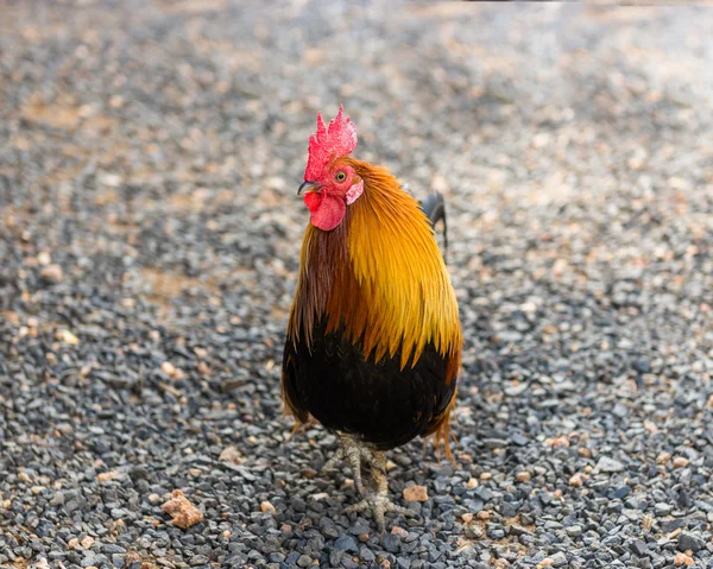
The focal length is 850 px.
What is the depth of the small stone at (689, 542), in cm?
363.1
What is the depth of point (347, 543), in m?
3.734
